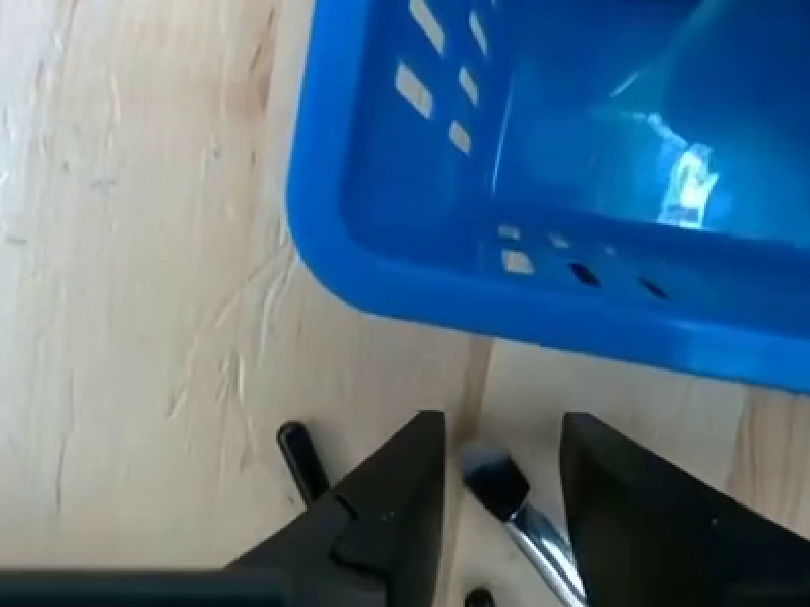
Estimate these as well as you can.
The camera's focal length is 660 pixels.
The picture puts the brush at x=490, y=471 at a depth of 11 centimeters.
